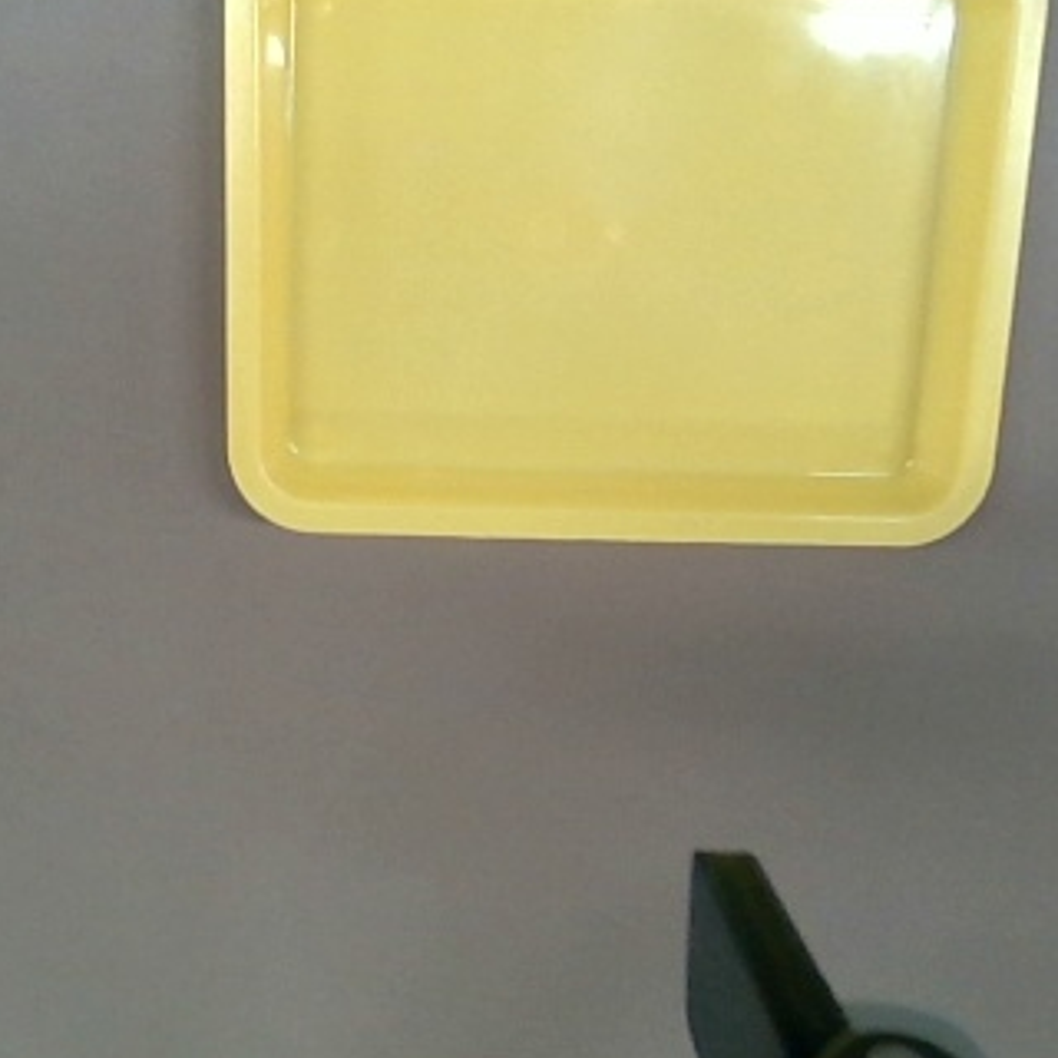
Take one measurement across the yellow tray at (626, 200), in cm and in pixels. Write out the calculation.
Physical span ≈ 33.5 cm
Edges: (230, 211), (1020, 233)
Apparent span = sqrt((1020 - 230)^2 + (233 - 211)^2) = 790 px
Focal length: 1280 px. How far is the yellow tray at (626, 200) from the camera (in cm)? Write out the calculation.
Distance = focal length * physical span / apparent span = 1280 * 33.5 / 790 = 54.3 cm
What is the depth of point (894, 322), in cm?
57.3
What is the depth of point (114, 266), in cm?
57.0
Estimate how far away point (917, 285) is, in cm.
57.0
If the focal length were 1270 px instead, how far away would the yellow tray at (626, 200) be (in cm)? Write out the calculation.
Distance = focal length * physical span / apparent span = 1270 * 33.5 / 790 = 53.9 cm
